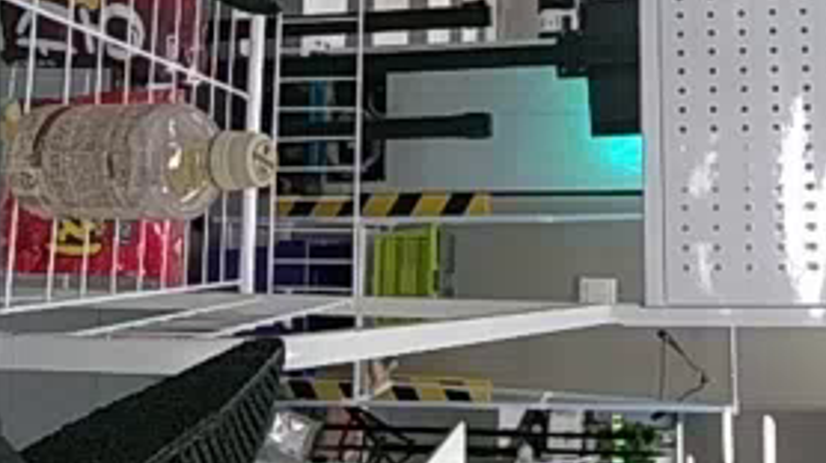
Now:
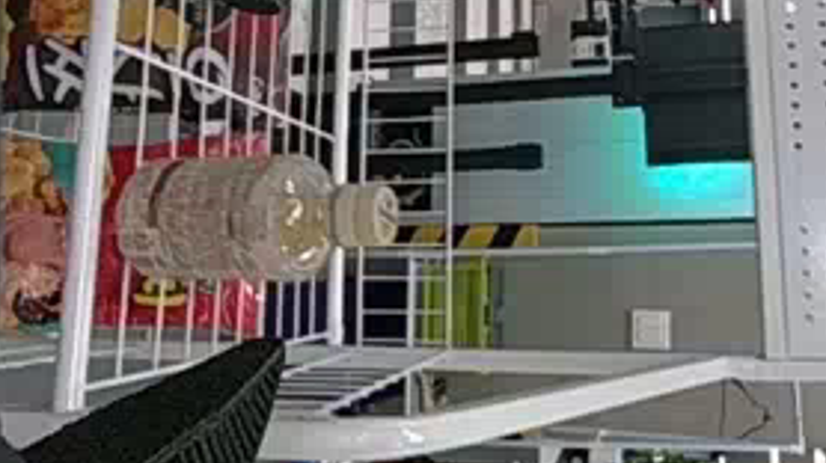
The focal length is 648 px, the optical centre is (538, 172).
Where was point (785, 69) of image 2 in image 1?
[674, 37]
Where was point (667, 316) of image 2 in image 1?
[613, 283]
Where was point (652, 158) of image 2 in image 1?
[595, 129]
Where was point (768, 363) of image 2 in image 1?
[648, 310]
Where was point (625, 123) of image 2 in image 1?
[570, 93]
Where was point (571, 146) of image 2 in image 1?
[520, 116]
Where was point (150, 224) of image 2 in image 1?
[34, 164]
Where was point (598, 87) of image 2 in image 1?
[542, 58]
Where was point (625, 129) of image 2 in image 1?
[570, 99]
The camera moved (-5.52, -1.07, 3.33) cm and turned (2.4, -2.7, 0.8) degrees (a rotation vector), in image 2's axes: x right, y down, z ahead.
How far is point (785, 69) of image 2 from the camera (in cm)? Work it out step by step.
In image 1: (674, 37)
Lens distortion: small
Without the rotation = (674, 37) rotated by (-2.4, 2.7, -0.8) degrees = (703, 62)
Parallax in x = 703 - 785 = -82 px
Pixels from centre = 703 - 538 = 165 px
Depth = (focal length · move right - pixels from centre · move ahead) / parallax = (648 · (-5.52) - 165 · 3.33) / (-82) = (-3576.96 - 549.45) / (-82) = -4126.41 / (-82) = 50.3 cm
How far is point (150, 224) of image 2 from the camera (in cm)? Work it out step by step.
In image 1: (34, 164)
Lens distortion: small
Without the rotation = (34, 164) rotated by (-2.4, 2.7, -0.8) degrees = (81, 198)
Parallax in x = 81 - 150 = -69 px
Pixels from centre = 81 - 538 = -457 px
Depth = (focal length · move right - pixels from centre · move ahead) / parallax = (648 · (-5.52) - (-457) · 3.33) / (-69) = (-3576.96 - (-1521.81)) / (-69) = -2055.15 / (-69) = 29.8 cm
